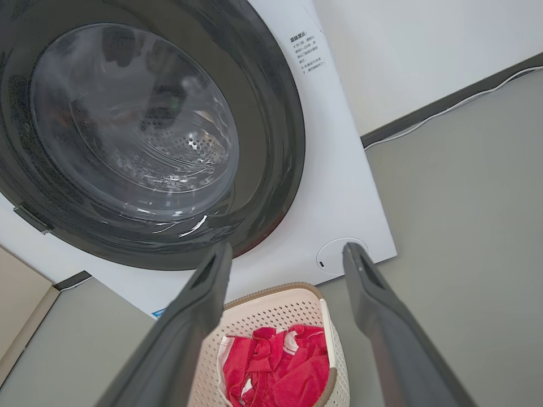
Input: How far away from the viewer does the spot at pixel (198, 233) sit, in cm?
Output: 49.3
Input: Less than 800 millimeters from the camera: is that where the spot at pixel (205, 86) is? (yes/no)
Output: yes
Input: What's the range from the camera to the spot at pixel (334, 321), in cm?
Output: 55.4
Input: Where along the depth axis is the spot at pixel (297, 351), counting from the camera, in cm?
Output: 47.3
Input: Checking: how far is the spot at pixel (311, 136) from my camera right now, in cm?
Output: 42.2
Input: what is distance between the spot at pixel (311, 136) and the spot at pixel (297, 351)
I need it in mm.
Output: 362
